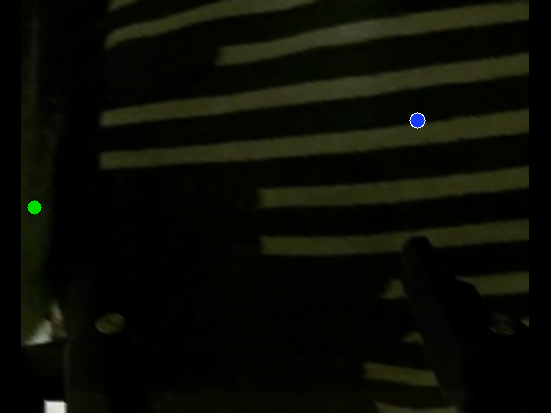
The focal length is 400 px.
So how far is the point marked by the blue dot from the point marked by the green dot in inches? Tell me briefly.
Just about 8.4 inches.

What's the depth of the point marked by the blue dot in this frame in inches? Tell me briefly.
Around 5.6 inches.

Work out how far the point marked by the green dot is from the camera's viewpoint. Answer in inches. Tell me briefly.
It's roughly 8.5 inches from the lens.

